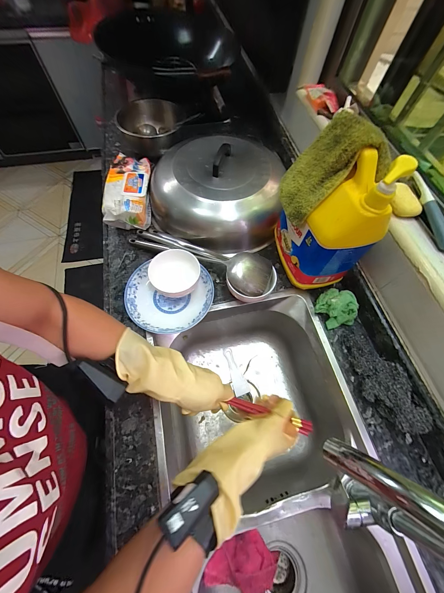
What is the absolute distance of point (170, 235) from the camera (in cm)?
60.2

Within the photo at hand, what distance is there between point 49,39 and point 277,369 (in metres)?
1.847

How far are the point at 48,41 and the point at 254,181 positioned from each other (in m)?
1.467

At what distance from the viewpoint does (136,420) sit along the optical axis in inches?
17.21

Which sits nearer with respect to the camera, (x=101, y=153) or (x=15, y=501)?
(x=15, y=501)

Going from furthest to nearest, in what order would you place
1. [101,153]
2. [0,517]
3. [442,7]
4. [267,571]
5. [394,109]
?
[101,153]
[394,109]
[267,571]
[442,7]
[0,517]

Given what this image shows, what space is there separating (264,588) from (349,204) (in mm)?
745

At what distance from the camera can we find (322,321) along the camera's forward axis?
1.779 feet

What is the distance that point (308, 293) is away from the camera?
573 millimetres

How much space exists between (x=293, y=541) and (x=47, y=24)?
2161 millimetres

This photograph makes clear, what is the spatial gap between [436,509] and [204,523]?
0.236 m

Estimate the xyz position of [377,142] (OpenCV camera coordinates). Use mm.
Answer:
(230, -228, 341)

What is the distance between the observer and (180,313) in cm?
52.3

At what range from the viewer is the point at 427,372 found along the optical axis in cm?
43.0

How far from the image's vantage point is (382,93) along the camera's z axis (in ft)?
1.737

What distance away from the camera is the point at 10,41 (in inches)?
48.46

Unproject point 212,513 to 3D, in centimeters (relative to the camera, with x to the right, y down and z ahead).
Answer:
(-1.2, 26.4, 28.1)

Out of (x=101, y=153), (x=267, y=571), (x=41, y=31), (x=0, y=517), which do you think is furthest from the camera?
(x=101, y=153)

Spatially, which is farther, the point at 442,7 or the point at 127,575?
the point at 442,7

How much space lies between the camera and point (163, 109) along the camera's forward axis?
2.507 feet

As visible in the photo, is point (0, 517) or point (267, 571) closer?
point (0, 517)

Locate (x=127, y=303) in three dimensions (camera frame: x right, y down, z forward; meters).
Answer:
(-0.206, 0.015, 0.502)

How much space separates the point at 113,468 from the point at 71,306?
29.9cm
